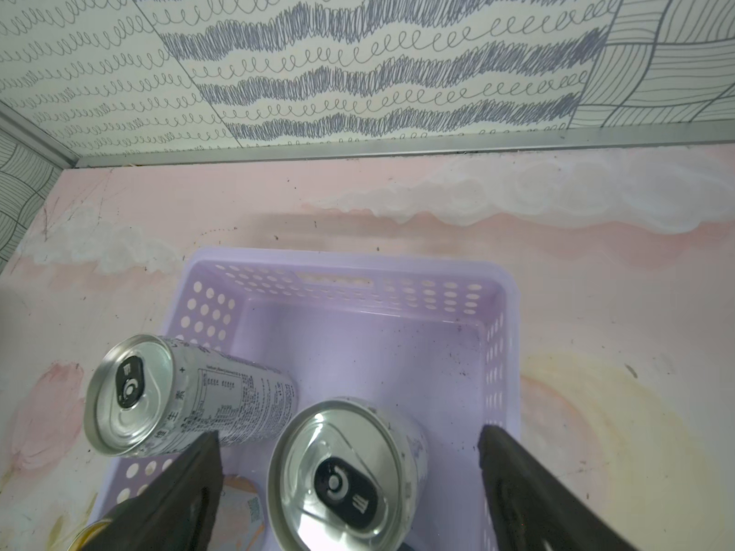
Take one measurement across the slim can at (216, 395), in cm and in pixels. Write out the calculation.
Real size ~ 14.3 cm
Opposite edges: (87, 395), (296, 395)
Size in the image = 296 - 87 = 209 px
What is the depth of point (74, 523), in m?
0.293
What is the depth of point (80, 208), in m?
0.488
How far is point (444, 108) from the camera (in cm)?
33.2
